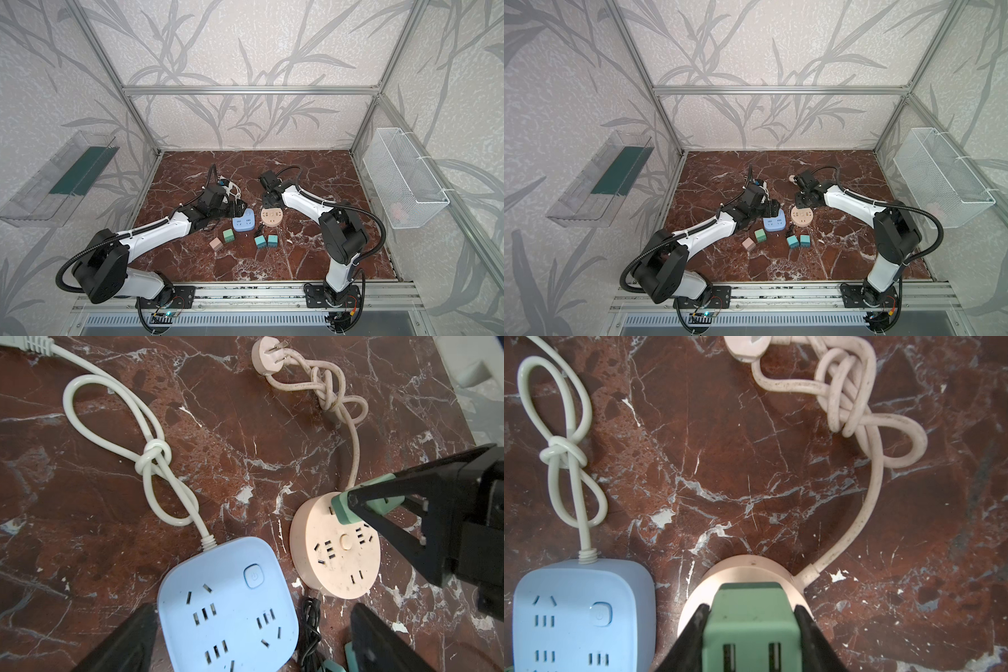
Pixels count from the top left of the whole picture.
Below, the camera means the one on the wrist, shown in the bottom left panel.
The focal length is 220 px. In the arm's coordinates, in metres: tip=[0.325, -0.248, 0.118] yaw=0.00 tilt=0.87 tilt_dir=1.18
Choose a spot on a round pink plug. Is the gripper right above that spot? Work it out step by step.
Round pink plug: at (268, 357)
Spot straight below the gripper: (207, 598)
Error right in the picture ≈ 0.052 m
Error up in the picture ≈ 0.228 m
Picture right, in the arm's axes = (cos(yaw), sin(yaw)) = (cos(0.00), sin(0.00)) = (1.000, 0.000)
Picture up, in the arm's axes = (-sin(yaw), cos(yaw)) = (0.000, 1.000)
Move = error right × picture right + error up × picture up = 0.052 × (1.000, 0.000) + 0.228 × (0.000, 1.000) = (0.052, 0.228) m
Target = tip + move = (0.325, -0.248) + (0.052, 0.228) = (0.377, -0.020) m
Length of the move = √(0.052² + 0.228²) = 0.234 m
Lined up (within 0.02 m)? 0.234 ≥ 0.02, so no
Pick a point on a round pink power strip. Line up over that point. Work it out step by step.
Round pink power strip: at (336, 553)
Spot straight below the gripper: (207, 598)
Error right in the picture ≈ 0.127 m
Error up in the picture ≈ 0.032 m
Picture right, in the arm's axes = (cos(yaw), sin(yaw)) = (cos(0.00), sin(0.00)) = (1.000, 0.000)
Picture up, in the arm's axes = (-sin(yaw), cos(yaw)) = (0.000, 1.000)
Move = error right × picture right + error up × picture up = 0.127 × (1.000, 0.000) + 0.032 × (0.000, 1.000) = (0.127, 0.032) m
Target = tip + move = (0.325, -0.248) + (0.127, 0.032) = (0.452, -0.216) m
Length of the move = √(0.127² + 0.032²) = 0.131 m
Lined up to begin with (within 0.02 m)? 0.131 ≥ 0.02, so no
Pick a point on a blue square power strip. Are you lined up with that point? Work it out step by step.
Blue square power strip: at (229, 619)
Spot straight below the gripper: (207, 598)
Error right in the picture ≈ 0.018 m
Error up in the picture ≈ -0.014 m
Picture right, in the arm's axes = (cos(yaw), sin(yaw)) = (cos(0.00), sin(0.00)) = (1.000, 0.000)
Picture up, in the arm's axes = (-sin(yaw), cos(yaw)) = (0.000, 1.000)
Move = error right × picture right + error up × picture up = 0.018 × (1.000, 0.000) + (-0.014) × (0.000, 1.000) = (0.018, -0.014) m
Target = tip + move = (0.325, -0.248) + (0.018, -0.014) = (0.343, -0.262) m
Length of the move = √(0.018² + (-0.014)²) = 0.023 m
Lined up (within 0.02 m)? 0.023 ≥ 0.02, so no
